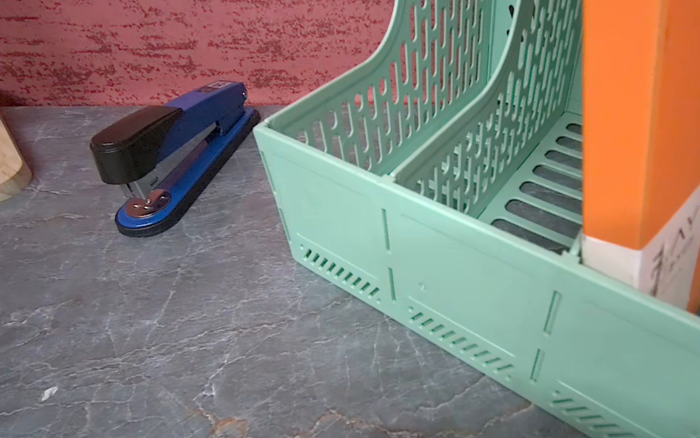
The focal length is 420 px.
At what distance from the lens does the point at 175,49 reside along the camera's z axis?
0.465 metres

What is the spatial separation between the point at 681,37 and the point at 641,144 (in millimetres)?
25

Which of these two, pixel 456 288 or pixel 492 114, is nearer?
pixel 456 288

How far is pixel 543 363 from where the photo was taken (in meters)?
0.163

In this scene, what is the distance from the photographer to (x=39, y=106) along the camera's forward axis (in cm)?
53.7

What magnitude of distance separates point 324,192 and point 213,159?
180mm

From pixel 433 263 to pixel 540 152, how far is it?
19.4cm

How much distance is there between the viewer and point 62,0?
1.499ft

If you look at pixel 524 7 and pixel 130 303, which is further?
pixel 130 303

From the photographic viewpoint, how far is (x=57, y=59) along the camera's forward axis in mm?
497

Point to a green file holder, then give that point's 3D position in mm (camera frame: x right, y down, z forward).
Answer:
(491,278), at (56, 22, 158)

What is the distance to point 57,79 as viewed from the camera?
20.13 inches

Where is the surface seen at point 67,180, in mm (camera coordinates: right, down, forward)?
(-218, -26, 391)

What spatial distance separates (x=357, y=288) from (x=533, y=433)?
4.62 inches

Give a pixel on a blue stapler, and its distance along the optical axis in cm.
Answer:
(176, 156), 34.7 cm

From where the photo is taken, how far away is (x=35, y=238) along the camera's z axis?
34.1 cm

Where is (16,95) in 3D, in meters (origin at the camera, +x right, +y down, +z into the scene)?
(-0.341, -0.118, 0.534)

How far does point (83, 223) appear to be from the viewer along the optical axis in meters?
0.346
